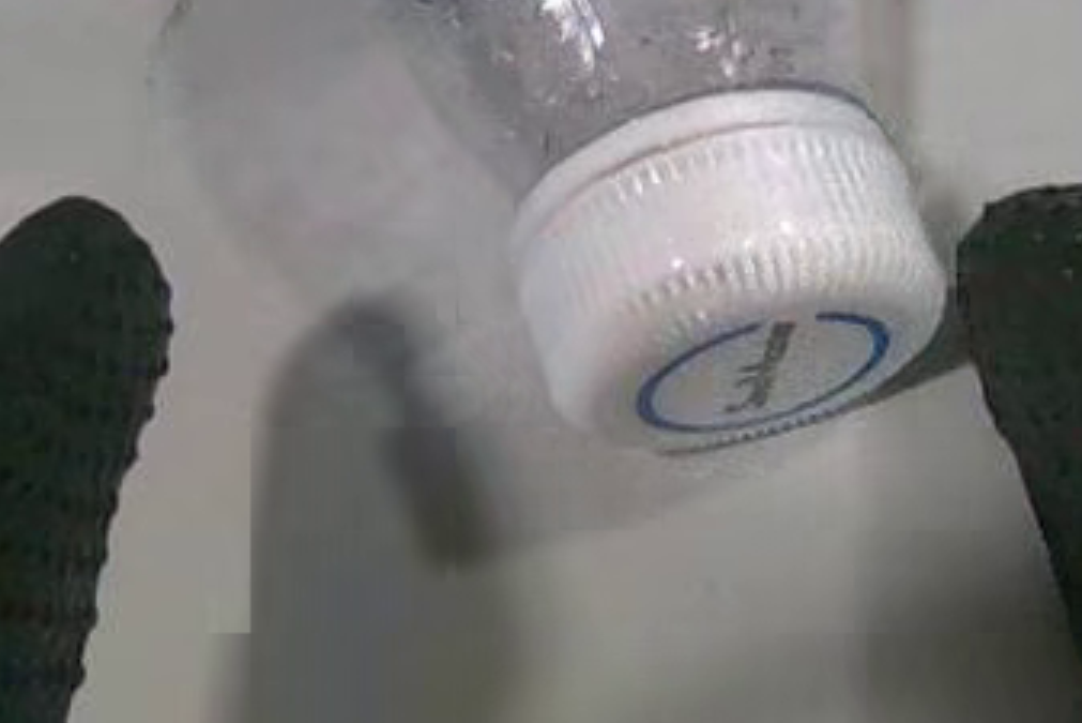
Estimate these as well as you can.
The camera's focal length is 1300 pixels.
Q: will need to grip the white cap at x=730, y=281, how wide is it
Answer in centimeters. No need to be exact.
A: 3
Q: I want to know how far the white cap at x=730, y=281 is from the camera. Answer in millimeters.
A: 86
